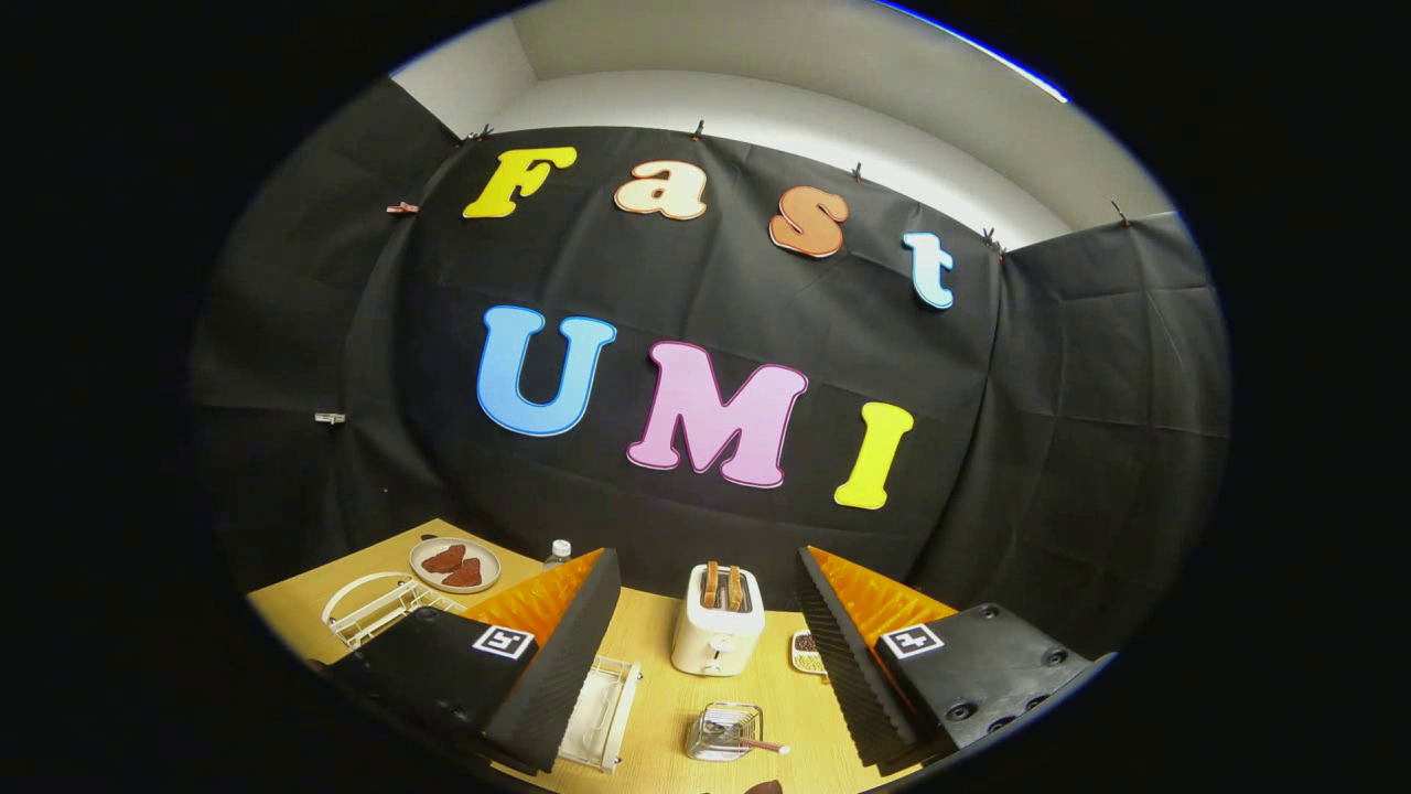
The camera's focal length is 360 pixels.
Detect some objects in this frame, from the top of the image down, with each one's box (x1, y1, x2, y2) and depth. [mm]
1. blue letter U: [477, 305, 616, 437]; 686 mm
2. pink letter M: [627, 342, 808, 489]; 738 mm
3. yellow letter I: [834, 403, 914, 509]; 791 mm
4. brown steak: [422, 544, 466, 573]; 500 mm
5. white toaster: [671, 564, 765, 676]; 393 mm

